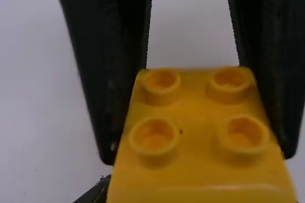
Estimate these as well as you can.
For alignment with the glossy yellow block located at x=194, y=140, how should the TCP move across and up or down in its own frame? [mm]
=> right 2 millimeters, up 45 millimeters
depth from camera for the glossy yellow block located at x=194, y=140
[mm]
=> about 49 millimeters
